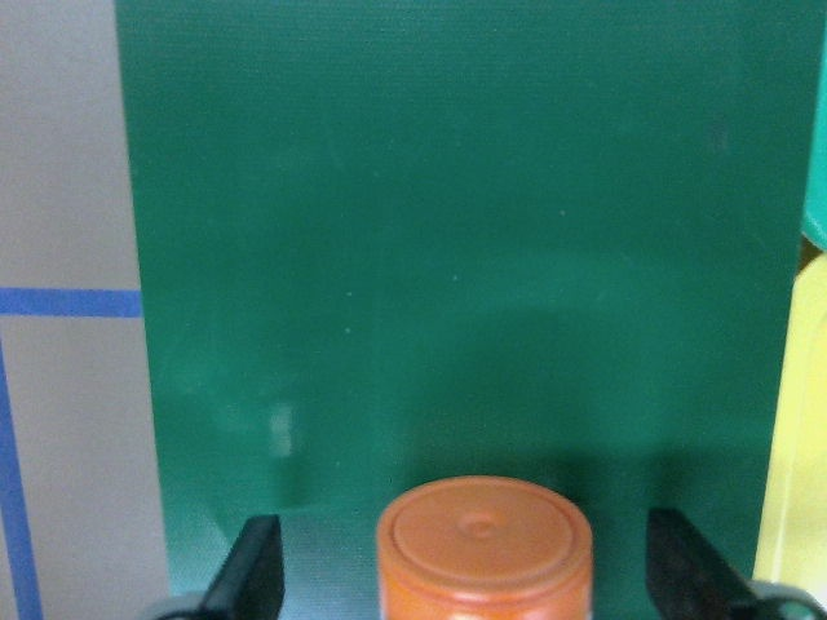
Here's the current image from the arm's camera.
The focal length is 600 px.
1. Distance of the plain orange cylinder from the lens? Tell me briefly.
About 0.127 metres from the camera.
